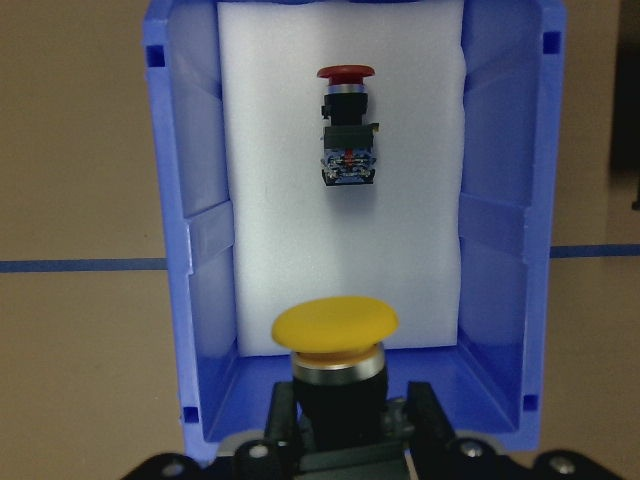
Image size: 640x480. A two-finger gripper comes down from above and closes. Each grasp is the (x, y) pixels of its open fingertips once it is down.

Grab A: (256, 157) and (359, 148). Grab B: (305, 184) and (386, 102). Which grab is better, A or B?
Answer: B

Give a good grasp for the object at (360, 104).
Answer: [[308, 131], [391, 125]]

